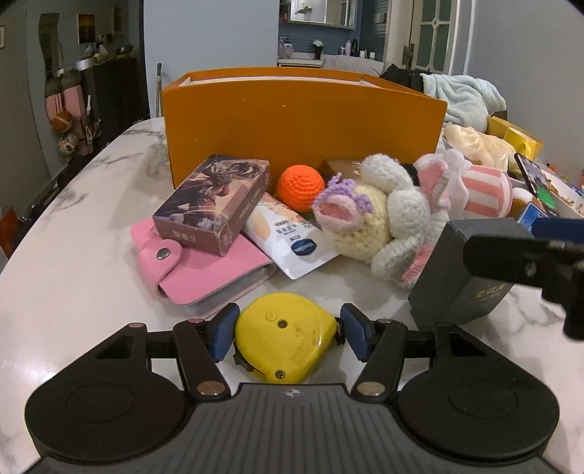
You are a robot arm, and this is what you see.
[request] which one is more distant the point at (283, 343) or the point at (204, 266)
[reply] point at (204, 266)
[request] What's the straight distance from the card box at (214, 202) over to the point at (283, 343) (metres)? Number only.
[reply] 0.104
[request] Relative to the camera, is the point at (73, 263) farther off than pixel (75, 143)? Answer yes or no.
[reply] No
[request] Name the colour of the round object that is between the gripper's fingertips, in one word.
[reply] Yellow
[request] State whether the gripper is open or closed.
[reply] The gripper is open, with its fingers apart around an object.
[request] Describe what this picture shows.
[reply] A black gripper is at a round yellow object on a white table cluttered with a stuffed toy, an orange ball, boxes and other items.
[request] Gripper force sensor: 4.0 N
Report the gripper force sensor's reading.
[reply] 4.0 N
